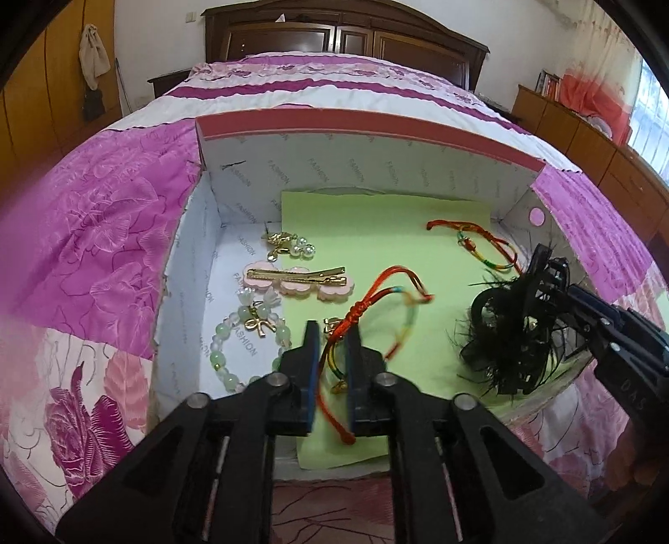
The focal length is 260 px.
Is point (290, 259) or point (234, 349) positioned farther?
point (290, 259)

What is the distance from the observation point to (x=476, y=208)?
0.202 metres

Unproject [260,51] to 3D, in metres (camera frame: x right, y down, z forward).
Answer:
(-0.446, -1.379, 1.163)

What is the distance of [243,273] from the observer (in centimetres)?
14.9

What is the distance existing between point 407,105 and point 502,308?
590 mm

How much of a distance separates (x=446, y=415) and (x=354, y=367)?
36mm

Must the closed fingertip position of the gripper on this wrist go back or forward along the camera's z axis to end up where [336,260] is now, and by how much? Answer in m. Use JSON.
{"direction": "forward", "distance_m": 0.038}

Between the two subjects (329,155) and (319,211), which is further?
(319,211)

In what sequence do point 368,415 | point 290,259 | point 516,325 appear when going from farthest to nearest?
1. point 290,259
2. point 516,325
3. point 368,415

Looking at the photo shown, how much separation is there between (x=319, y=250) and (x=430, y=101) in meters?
0.709

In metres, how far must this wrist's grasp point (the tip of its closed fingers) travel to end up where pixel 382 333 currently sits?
0.030

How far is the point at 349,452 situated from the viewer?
9.4 centimetres

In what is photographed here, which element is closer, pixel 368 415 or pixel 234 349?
pixel 368 415

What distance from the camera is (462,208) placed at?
0.199 m

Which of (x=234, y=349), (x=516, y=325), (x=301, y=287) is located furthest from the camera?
(x=301, y=287)

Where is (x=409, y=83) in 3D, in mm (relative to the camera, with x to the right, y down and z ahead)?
(336, -778, 844)

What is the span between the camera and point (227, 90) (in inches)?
23.48

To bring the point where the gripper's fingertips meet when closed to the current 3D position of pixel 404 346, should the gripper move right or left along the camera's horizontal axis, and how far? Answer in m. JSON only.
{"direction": "right", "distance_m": 0.042}

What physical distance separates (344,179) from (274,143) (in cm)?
5.5

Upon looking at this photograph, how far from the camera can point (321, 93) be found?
0.468 m

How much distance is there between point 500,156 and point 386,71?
1130mm

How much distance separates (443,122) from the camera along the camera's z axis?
1.513ft

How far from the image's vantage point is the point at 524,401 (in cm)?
11.0

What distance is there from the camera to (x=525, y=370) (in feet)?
0.314

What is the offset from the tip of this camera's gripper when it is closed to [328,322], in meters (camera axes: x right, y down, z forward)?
(-0.001, -0.005, 0.008)

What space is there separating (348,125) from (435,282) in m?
0.116

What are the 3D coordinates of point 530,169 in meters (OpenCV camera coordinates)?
(0.173, -0.084, 0.160)
